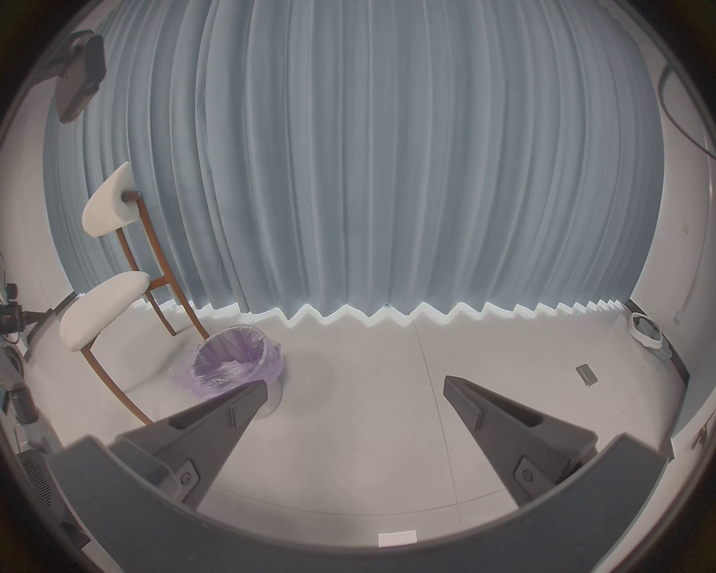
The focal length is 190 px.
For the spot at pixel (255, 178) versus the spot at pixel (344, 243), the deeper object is the spot at pixel (344, 243).
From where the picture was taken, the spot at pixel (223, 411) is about 5.4 centimeters away.
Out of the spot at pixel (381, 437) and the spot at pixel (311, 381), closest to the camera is the spot at pixel (381, 437).
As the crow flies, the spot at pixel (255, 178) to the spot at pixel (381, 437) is 93.1 centimeters.
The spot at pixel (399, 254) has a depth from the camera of 78.4 centimeters.
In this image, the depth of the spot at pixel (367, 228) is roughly 68.3 centimeters.
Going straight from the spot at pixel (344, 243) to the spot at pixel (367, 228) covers 15.4 centimeters.
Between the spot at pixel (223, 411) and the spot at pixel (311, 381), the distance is 66.7 centimeters.
